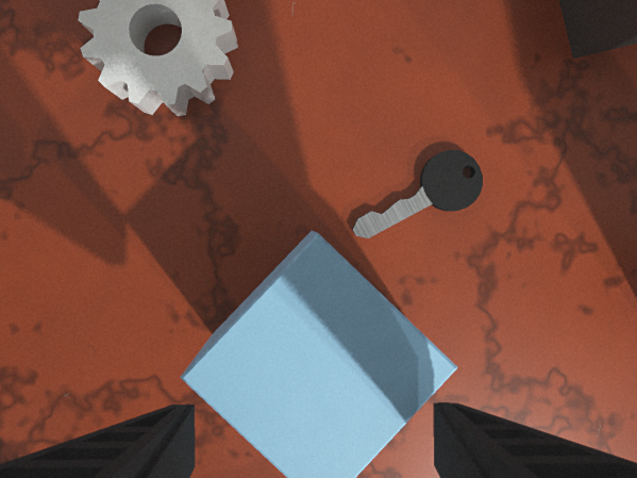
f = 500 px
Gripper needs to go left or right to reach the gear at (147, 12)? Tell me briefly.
Measured against the claw, the gear at (147, 12) lies left.
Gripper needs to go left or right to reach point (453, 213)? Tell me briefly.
Measured against the claw, point (453, 213) lies right.
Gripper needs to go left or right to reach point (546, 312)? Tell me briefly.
Measured against the claw, point (546, 312) lies right.
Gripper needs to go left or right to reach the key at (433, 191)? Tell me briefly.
Measured against the claw, the key at (433, 191) lies right.
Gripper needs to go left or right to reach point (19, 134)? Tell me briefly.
Measured against the claw, point (19, 134) lies left.
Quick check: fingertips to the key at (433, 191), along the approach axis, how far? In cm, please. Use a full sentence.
Counting only the direction the gripper points, the key at (433, 191) is ahead of the jaw tips by 5 centimeters.
